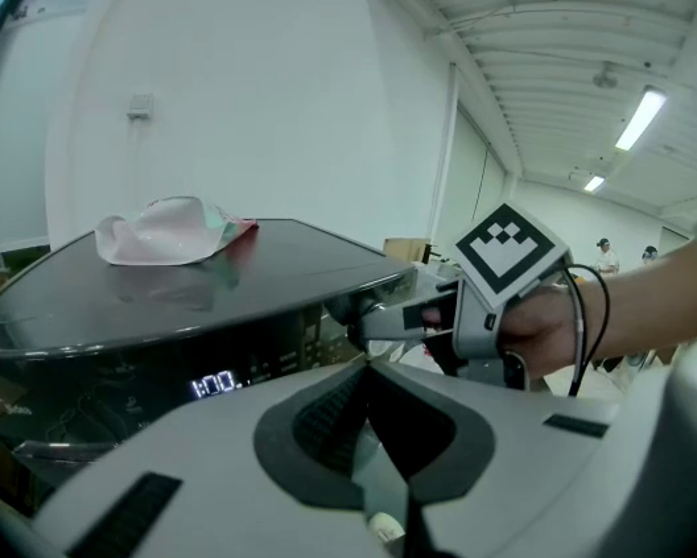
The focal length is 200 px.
[INFO] lens-to-panel display seen at (214,384) distance (inches): 5
[INFO] lens-to-spot at pixel (464,185) distance (inches): 87
[INFO] lens-to-spot at pixel (350,228) distance (inches): 45
